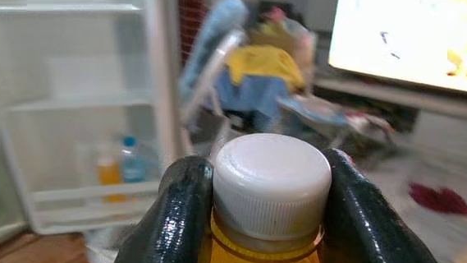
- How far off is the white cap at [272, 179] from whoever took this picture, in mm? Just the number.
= 72
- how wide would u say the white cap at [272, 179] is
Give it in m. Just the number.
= 0.026
